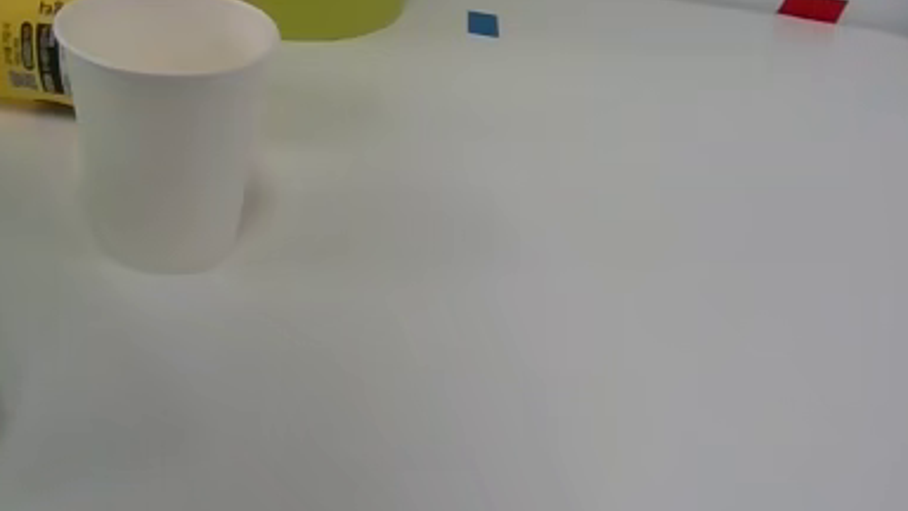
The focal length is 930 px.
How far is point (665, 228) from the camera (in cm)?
40.2
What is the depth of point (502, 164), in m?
0.429
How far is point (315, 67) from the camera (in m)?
0.489
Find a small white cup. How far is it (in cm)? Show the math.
Pixel: (166, 107)
Edge pixels: (79, 128), (256, 128)
Size in pixels = 256 - 79 = 177 px
Actual size ~ 5.7 cm
Depth = focal length * actual size / size in pixels = 930 * 5.7 / 177 = 29.9 cm
